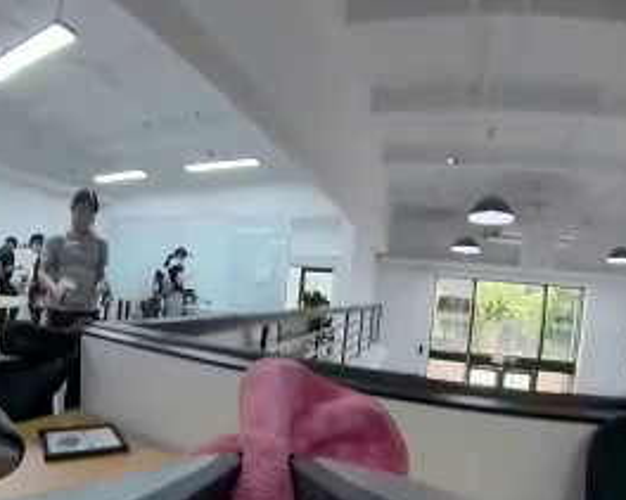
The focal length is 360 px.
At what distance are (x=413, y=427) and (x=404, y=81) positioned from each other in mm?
4094

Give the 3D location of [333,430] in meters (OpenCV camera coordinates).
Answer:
(0.008, 0.066, 0.120)

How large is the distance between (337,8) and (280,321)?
9.172ft

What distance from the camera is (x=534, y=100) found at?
372.5 cm

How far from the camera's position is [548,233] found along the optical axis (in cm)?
561.5

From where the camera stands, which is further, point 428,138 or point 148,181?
point 148,181

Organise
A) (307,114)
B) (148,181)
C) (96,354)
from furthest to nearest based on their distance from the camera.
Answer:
1. (148,181)
2. (307,114)
3. (96,354)

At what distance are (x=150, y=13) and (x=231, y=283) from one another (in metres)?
4.51

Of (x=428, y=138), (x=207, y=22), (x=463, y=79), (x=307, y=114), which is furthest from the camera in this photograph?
(x=428, y=138)

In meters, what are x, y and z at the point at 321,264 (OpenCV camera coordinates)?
(0.127, 0.209, 5.339)

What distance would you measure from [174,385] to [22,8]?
151.68 inches

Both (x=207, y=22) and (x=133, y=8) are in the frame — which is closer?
(x=133, y=8)

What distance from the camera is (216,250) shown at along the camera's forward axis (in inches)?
217.18

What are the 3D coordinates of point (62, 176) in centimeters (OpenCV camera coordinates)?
(-440.5, -140.9, 542.6)

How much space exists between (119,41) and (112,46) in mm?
134

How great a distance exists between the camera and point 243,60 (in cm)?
160.3

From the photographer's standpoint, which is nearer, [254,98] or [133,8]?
[133,8]

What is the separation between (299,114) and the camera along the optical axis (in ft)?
7.58

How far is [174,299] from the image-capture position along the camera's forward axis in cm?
504.6

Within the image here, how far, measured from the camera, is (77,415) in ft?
2.67

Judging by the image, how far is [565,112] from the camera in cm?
363.8

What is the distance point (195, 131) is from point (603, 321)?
737.1cm

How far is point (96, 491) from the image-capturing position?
0.06m
